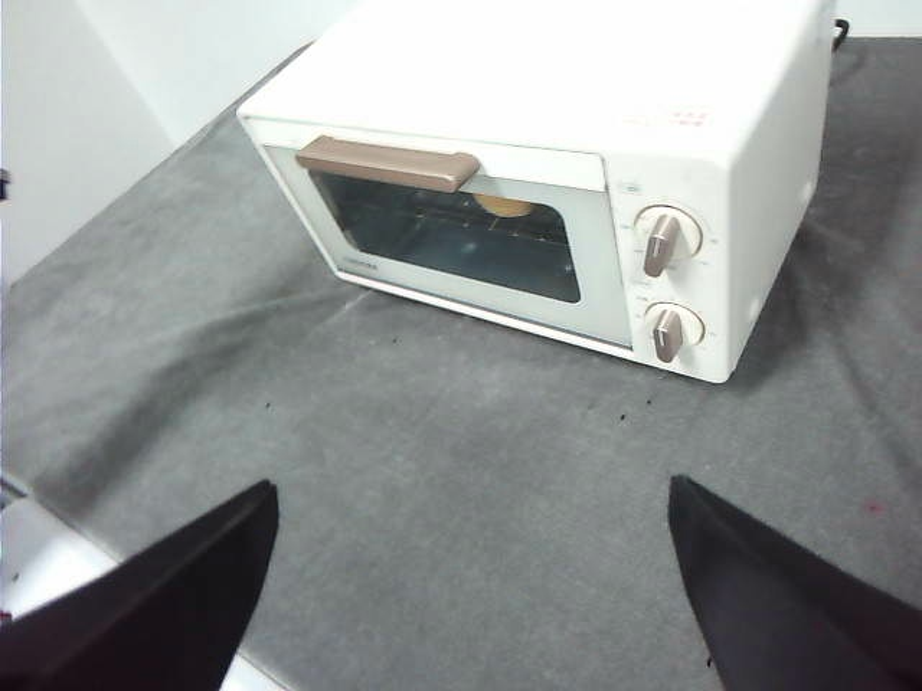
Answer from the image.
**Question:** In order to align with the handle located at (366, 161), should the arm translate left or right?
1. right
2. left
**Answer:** 2. left

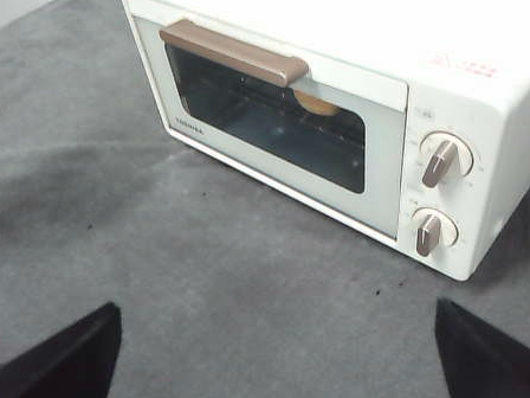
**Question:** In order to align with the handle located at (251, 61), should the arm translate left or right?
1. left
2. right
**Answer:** 1. left

